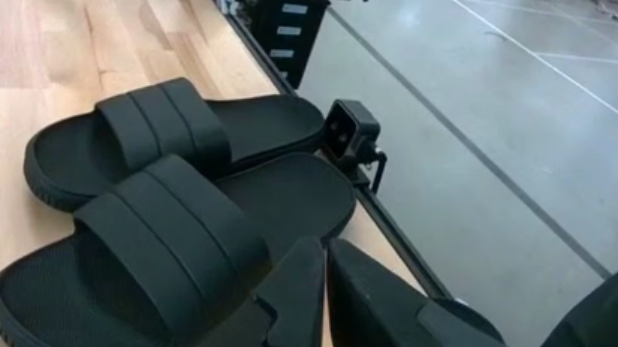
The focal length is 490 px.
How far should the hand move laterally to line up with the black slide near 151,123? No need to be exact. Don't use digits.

left four inches

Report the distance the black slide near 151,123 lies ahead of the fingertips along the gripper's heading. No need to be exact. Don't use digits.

nine inches

